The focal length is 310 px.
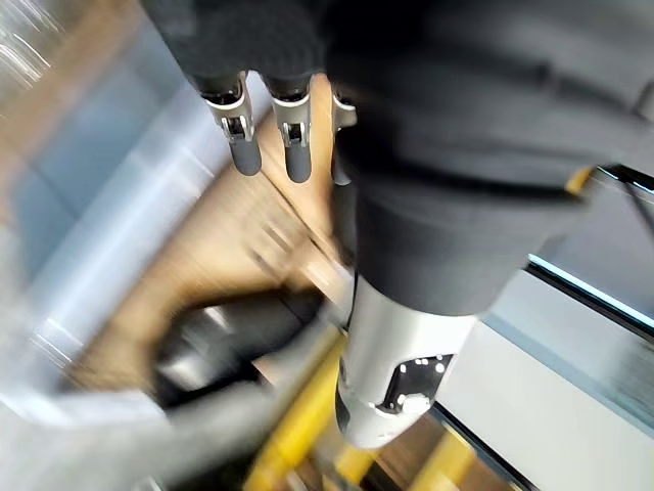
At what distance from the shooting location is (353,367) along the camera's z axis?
11.3 cm

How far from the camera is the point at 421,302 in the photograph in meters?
0.083

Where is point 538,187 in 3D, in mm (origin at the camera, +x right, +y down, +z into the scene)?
(40, -14, 62)

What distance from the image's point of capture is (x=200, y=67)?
8.8 cm

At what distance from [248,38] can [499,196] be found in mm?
68

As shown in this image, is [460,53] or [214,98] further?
[214,98]

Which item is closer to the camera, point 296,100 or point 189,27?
point 189,27

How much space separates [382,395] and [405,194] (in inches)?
3.07

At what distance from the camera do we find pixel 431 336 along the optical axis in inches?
3.54

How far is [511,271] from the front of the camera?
0.078 meters

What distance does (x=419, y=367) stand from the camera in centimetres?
9.9

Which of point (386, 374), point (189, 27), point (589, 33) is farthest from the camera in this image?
point (386, 374)

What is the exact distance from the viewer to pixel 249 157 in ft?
0.528

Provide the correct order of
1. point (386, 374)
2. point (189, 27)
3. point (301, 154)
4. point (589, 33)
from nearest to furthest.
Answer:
point (589, 33)
point (189, 27)
point (386, 374)
point (301, 154)

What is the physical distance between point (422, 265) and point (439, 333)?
0.083 feet

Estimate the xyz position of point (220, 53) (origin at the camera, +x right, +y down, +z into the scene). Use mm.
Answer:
(-31, -53, 81)

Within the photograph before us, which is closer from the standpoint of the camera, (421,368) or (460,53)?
(460,53)

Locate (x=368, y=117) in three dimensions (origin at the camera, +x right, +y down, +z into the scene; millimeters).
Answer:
(7, -30, 66)

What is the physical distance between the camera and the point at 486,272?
0.076 meters

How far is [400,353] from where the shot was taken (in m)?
0.096

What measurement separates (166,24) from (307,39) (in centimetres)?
3.7

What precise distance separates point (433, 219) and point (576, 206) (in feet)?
0.099
